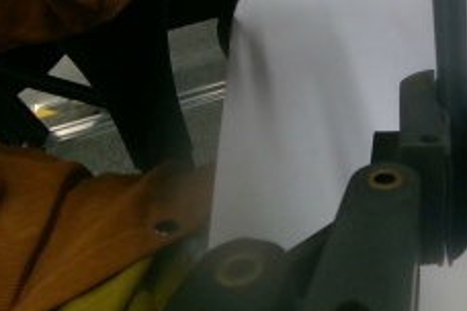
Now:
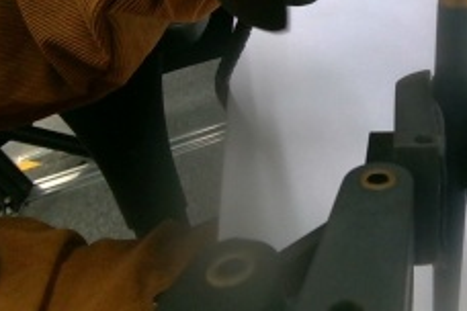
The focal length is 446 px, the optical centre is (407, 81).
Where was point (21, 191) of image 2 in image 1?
[38, 137]
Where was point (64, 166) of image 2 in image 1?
[78, 115]
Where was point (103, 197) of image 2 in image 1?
[115, 146]
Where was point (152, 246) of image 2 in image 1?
[155, 180]
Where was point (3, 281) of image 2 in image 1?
[10, 202]
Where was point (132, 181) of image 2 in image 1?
[138, 121]
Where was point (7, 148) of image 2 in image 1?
[23, 95]
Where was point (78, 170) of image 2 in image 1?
[93, 120]
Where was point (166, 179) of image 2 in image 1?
[172, 121]
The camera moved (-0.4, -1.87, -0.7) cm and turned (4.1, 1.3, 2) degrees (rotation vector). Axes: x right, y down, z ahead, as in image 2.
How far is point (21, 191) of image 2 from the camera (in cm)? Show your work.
In image 1: (38, 137)
Lens distortion: too large to triangulate
Estimated depth ≈ 121.9 cm
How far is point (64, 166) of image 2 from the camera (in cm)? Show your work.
In image 1: (78, 115)
Lens distortion: too large to triangulate
Estimated depth ≈ 131.7 cm
